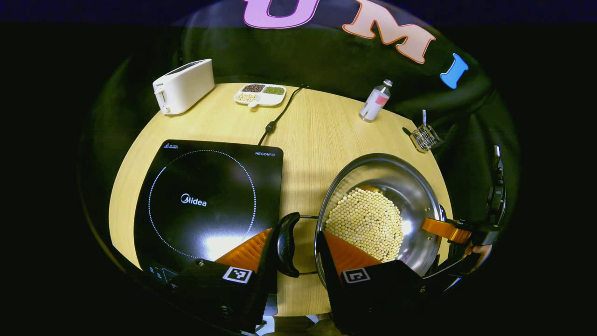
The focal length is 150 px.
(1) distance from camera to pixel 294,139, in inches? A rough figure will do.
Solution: 14 in
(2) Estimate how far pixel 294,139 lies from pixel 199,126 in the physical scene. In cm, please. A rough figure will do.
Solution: 26 cm
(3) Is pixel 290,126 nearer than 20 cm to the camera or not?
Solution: No
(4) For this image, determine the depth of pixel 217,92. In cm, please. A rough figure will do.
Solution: 43 cm
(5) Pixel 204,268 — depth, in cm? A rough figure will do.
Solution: 6 cm
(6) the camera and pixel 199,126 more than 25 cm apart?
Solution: Yes
